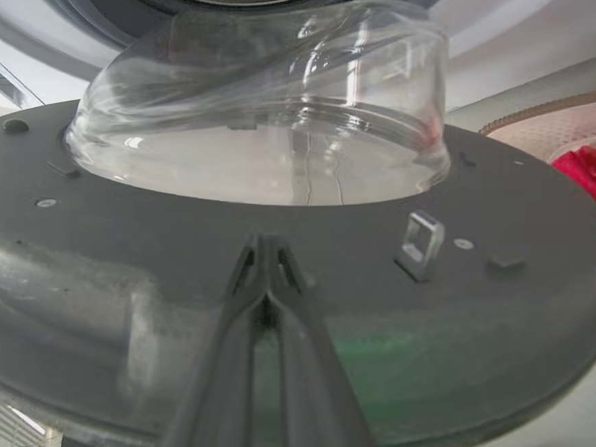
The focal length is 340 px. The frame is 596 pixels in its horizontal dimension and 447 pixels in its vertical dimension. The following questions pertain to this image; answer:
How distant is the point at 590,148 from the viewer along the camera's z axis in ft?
1.404

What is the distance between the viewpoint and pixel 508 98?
0.523 meters

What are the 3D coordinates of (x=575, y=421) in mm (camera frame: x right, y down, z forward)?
(406, 291, 516)

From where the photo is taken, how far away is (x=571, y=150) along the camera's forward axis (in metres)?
0.457

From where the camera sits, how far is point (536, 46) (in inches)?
14.35

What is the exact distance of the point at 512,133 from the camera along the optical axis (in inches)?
17.69

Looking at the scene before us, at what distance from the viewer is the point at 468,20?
32.7cm

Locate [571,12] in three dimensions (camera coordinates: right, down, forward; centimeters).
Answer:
(23.6, -18.2, 30.4)

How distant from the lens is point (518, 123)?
443 mm

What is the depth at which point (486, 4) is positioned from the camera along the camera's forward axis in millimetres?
305

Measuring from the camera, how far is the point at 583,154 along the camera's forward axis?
0.435 m

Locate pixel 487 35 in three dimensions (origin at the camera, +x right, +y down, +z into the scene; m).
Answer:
(0.184, -0.184, 0.345)
